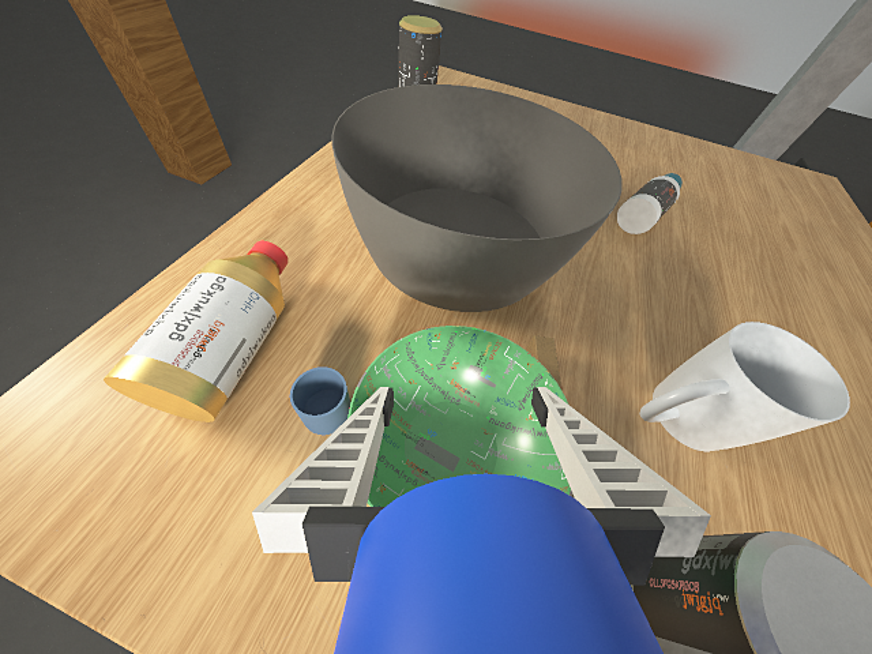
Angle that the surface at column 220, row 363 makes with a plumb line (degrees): 28 degrees
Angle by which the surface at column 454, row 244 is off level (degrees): 86 degrees
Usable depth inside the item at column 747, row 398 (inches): 3.3 inches
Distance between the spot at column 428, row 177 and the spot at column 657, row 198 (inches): 11.1 inches
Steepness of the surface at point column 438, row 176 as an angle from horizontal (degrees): 71 degrees
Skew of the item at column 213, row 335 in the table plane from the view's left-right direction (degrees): 78 degrees
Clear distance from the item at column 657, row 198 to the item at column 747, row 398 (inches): 7.9 inches
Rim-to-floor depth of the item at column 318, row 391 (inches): 1.3 inches
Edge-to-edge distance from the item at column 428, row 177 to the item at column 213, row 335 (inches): 2.6 inches
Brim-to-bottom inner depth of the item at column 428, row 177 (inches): 4.2 inches
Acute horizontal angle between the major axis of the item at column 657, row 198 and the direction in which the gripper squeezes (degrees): 47 degrees
